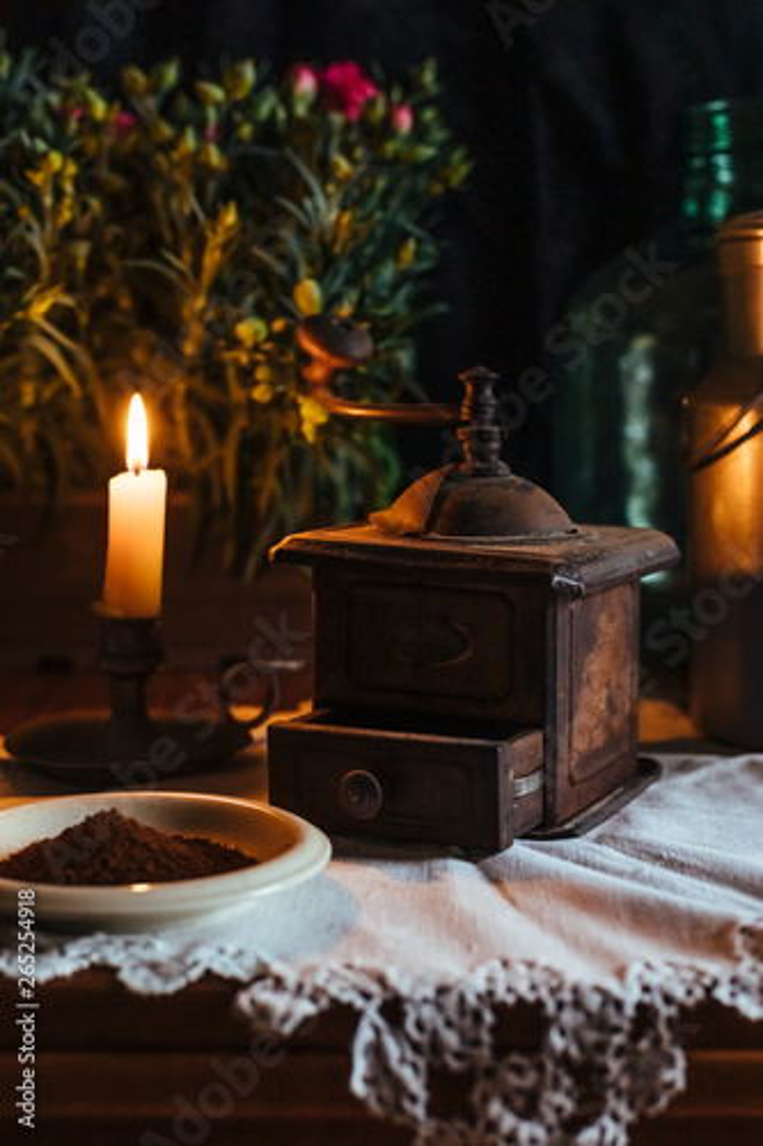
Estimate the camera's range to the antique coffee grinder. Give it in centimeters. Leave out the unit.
91.5
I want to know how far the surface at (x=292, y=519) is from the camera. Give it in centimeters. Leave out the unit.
119.3
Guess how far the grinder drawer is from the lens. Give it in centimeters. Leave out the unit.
89.0
